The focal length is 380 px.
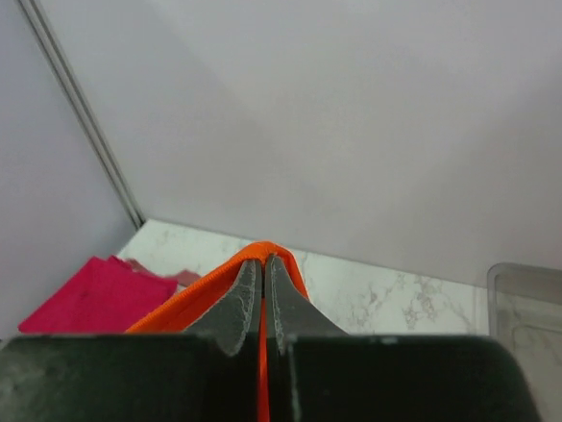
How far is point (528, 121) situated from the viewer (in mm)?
526

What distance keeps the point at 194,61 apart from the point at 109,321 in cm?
51.6

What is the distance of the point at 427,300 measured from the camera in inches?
29.93

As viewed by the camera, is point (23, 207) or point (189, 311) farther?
point (23, 207)

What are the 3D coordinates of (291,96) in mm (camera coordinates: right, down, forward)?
(18, -194, 641)

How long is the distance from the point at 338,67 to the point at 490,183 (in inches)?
11.98

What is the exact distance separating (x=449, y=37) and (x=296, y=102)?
24.8cm

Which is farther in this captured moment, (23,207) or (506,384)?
(23,207)

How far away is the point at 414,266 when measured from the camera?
799 millimetres

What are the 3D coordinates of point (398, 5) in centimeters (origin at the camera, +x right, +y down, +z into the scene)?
(15.3, -26.9, 49.4)

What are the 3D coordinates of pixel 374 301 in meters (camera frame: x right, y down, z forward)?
(0.191, 0.185, 0.773)

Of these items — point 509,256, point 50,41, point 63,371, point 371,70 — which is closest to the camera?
point 63,371

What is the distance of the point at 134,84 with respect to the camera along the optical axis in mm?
754

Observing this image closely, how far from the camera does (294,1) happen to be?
537mm

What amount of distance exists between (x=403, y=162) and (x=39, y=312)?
0.744 m

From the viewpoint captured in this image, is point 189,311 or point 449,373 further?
point 189,311

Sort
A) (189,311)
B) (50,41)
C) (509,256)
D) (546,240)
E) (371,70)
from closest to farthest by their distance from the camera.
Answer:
1. (189,311)
2. (371,70)
3. (546,240)
4. (509,256)
5. (50,41)

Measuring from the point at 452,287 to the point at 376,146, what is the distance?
0.353 metres

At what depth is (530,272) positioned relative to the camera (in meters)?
0.679

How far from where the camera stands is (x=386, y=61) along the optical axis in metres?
0.544

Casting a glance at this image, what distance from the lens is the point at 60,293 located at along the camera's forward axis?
0.754 meters

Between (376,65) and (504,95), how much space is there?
0.178 meters

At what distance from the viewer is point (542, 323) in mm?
695
